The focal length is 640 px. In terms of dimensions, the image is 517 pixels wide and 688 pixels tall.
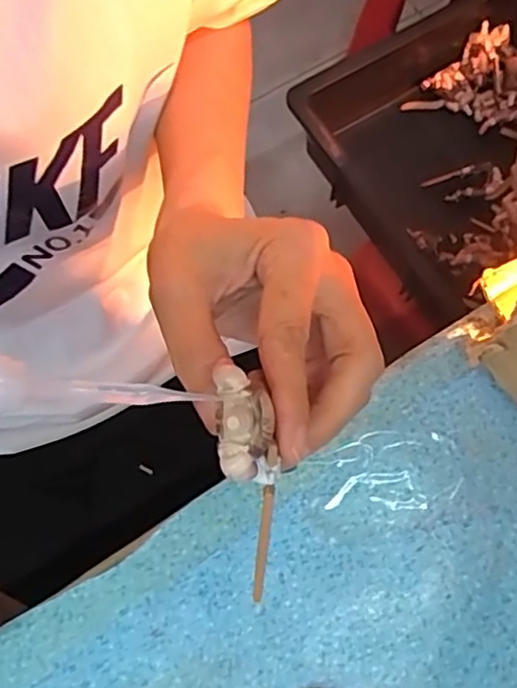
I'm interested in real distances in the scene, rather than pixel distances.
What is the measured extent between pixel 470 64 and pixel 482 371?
52.7 cm

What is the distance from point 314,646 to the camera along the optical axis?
295 mm

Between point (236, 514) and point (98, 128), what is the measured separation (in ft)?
0.625

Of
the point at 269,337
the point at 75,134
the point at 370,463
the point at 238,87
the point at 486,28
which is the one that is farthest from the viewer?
the point at 486,28

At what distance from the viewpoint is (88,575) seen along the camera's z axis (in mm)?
311

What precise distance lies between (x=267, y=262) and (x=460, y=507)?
0.555 feet

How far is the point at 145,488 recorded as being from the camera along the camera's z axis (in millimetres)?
501

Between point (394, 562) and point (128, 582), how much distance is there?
0.127 metres

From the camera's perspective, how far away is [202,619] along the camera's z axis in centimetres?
30.2

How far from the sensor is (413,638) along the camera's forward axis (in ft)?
0.963

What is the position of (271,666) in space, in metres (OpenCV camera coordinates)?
(0.006, 0.148, 0.294)

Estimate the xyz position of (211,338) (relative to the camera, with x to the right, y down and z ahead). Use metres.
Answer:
(-0.016, -0.002, 0.218)

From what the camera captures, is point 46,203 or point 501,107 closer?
point 46,203

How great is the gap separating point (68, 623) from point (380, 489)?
161 millimetres

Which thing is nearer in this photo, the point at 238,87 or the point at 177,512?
the point at 177,512

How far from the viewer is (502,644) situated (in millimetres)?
294

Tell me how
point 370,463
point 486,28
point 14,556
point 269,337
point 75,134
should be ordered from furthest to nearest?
point 486,28 → point 14,556 → point 370,463 → point 75,134 → point 269,337

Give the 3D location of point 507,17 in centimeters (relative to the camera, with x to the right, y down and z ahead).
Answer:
(29.3, -38.4, 74.4)

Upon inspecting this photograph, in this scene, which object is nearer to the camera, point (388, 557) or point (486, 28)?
point (388, 557)

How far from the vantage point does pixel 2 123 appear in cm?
24.8

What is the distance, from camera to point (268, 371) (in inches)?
8.04

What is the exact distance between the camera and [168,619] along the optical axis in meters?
0.301

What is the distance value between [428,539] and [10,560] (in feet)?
1.225
